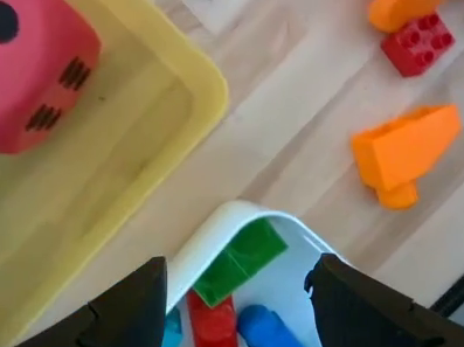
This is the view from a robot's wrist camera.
If a scanner read this picture from top to bottom, which of the small red plastic block located at (415,47) or the orange block located at (400,148) would get scanned last?
=> the orange block
If I pad the canvas so the orange block located at (400,148) ends up centred, which side needs the extra padding, left or right?
=> right
If a level laser beam moves upward across the image from its bottom, which of the small red plastic block located at (415,47) or the orange block located at (400,148) does it cross first?
=> the orange block
